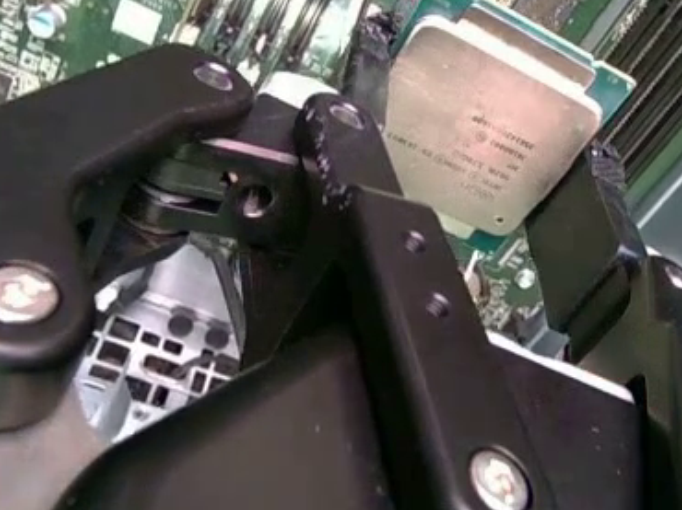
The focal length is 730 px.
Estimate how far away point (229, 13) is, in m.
0.226
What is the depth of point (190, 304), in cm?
31.9
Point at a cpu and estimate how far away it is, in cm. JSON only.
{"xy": [493, 144], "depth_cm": 14.7}
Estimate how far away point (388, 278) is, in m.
0.079
